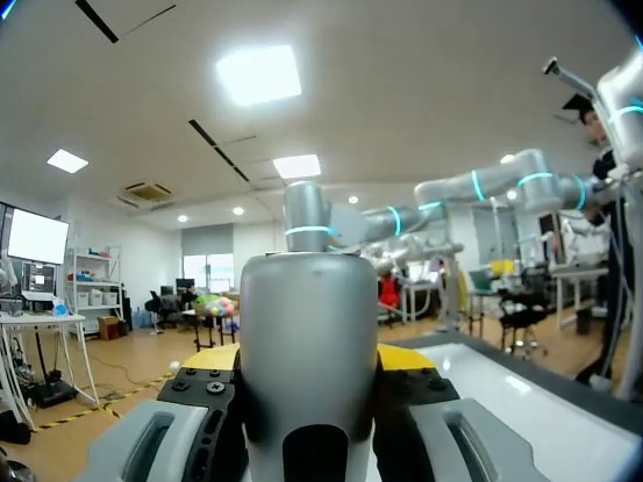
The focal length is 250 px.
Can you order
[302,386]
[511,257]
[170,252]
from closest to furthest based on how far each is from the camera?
[302,386], [511,257], [170,252]

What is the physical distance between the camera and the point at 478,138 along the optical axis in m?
2.67

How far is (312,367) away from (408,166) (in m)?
3.97

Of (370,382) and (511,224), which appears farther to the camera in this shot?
(511,224)

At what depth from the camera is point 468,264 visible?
4567 mm

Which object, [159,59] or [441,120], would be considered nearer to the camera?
[159,59]

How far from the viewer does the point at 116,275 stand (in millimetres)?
3562

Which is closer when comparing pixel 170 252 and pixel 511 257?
pixel 511 257

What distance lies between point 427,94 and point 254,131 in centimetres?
189.3

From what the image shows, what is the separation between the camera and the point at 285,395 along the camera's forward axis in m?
0.07

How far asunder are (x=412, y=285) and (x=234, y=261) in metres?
3.70

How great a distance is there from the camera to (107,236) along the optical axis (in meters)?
3.41

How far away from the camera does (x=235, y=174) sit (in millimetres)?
3434

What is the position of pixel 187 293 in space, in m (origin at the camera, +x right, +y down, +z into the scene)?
(-2.687, 1.062, 4.374)

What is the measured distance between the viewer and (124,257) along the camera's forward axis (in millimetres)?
3809

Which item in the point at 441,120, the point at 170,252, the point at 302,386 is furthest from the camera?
the point at 170,252

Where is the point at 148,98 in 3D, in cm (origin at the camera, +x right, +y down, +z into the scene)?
(-155.5, -130.5, 153.6)

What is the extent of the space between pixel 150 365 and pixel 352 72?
3731mm

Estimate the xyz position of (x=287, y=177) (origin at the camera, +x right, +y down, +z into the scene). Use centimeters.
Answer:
(-52.0, -99.6, 372.2)

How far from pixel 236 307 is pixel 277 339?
239.8 centimetres

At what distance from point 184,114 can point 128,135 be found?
784mm

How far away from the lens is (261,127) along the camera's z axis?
2.42 m

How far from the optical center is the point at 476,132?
2542 mm
